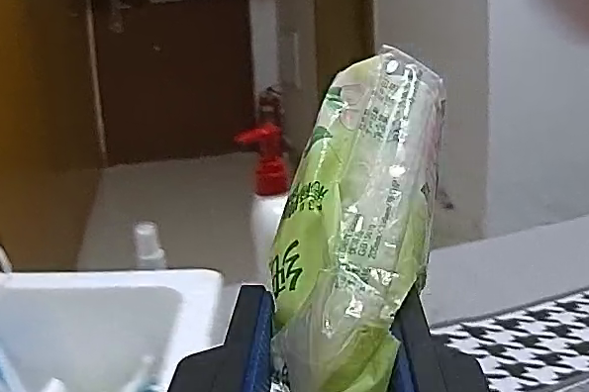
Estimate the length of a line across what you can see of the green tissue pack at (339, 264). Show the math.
Physical span ≈ 3.0 cm
Opposite edges: (272, 255), (425, 276)
Apparent span = √((425 - 272)² + (276 - 255)²) = 154 px
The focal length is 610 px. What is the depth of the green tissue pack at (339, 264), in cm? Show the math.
Depth = focal length × physical span / apparent span = 610 × 3.0 / 154 = 11.9 cm
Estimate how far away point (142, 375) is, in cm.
30.1
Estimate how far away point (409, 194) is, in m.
0.122
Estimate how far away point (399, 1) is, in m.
2.019
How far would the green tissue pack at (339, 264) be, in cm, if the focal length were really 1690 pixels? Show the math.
Depth = focal length × physical span / apparent span = 1690 × 3.0 / 154 = 32.9 cm
